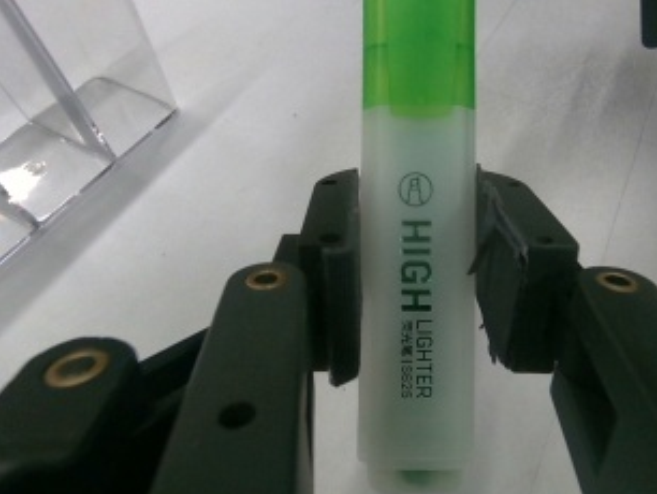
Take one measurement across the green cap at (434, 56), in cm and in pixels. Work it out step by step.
Actual size: about 2.2 cm
Endpoints: (363, 56), (473, 56)
Apparent size = 473 - 363 = 110 px
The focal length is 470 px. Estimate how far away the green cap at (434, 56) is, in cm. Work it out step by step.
Depth = focal length * actual size / apparent size = 470 * 2.2 / 110 = 9.4 cm
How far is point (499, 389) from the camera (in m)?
0.146
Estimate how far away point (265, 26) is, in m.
0.268
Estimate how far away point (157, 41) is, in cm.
25.8
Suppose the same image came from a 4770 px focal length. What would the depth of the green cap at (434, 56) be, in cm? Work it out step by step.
Depth = focal length * actual size / apparent size = 4770 * 2.2 / 110 = 95.4 cm
